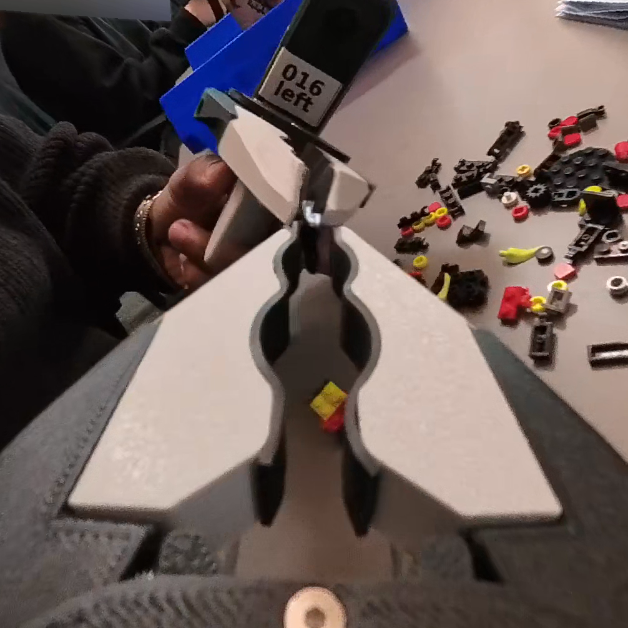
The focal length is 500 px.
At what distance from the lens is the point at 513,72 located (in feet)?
1.16

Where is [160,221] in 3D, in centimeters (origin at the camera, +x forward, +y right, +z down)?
(28.8, -8.9, -5.6)

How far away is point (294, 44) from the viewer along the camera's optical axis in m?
0.26

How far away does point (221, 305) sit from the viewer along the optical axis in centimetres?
10.0

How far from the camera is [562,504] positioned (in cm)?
6.7

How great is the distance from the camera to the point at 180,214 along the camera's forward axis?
269mm

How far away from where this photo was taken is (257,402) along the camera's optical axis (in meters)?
0.08

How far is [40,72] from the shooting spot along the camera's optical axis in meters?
0.98

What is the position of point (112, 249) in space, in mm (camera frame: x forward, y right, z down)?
(350, -142, -48)

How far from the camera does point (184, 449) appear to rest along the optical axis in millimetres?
73

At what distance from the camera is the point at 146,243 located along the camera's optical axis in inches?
12.33
